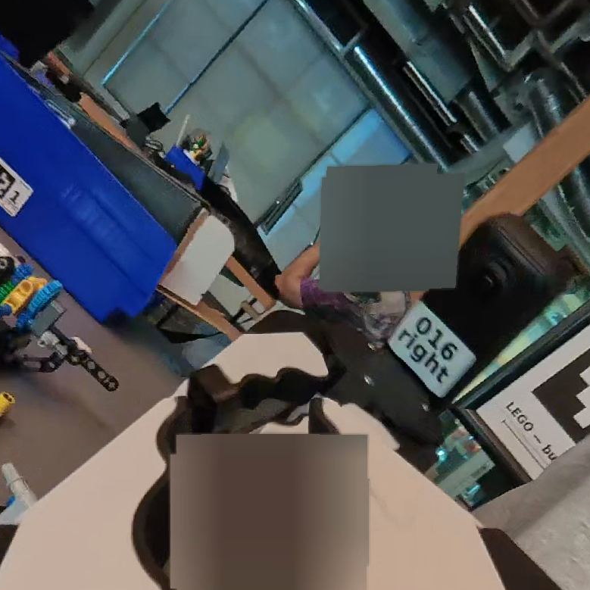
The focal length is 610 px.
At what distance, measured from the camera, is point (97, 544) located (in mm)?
81

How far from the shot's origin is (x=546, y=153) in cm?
305.2

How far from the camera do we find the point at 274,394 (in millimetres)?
237

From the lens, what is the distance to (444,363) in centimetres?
29.2

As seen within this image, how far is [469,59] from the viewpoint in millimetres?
5504

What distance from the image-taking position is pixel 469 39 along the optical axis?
4.922 metres
